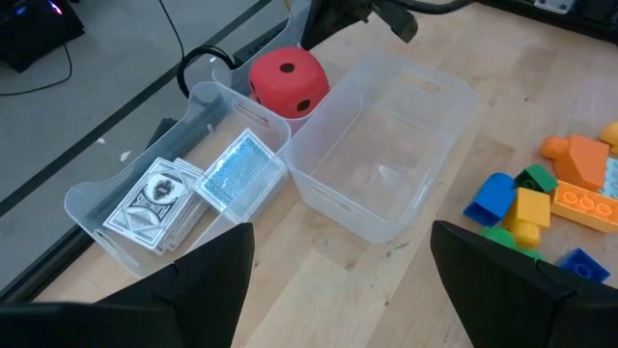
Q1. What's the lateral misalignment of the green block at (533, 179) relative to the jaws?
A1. 23.1 centimetres to the right

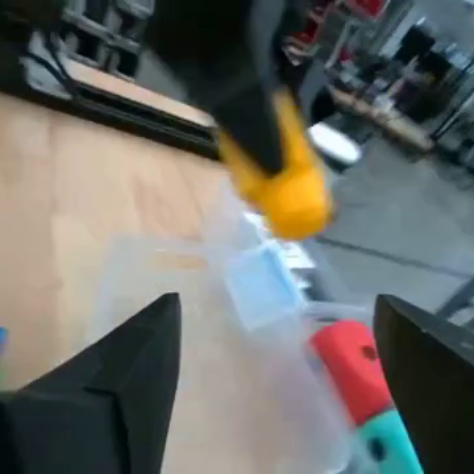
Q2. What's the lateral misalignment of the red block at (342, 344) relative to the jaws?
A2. 7.4 centimetres to the right

